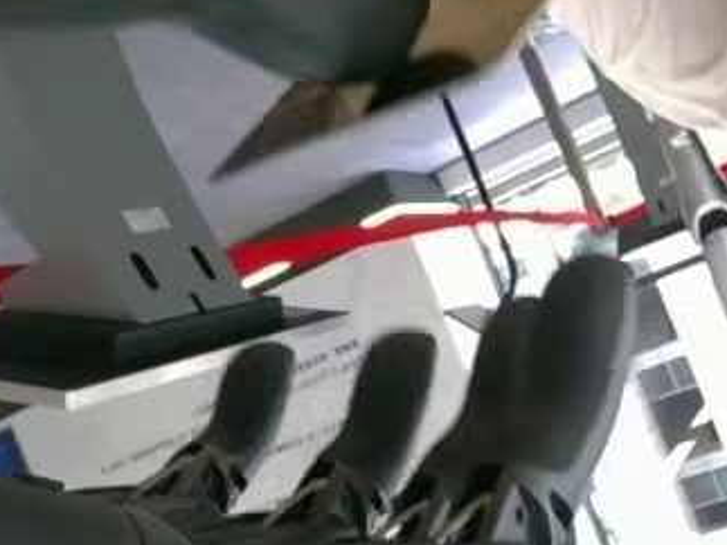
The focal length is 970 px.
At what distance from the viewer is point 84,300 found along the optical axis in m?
1.046

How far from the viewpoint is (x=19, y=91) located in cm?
106.4

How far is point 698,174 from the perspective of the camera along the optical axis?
1953mm

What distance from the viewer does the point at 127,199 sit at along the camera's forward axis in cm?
112.0

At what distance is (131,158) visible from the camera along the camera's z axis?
1.166 m

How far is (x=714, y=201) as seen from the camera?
192.7 centimetres
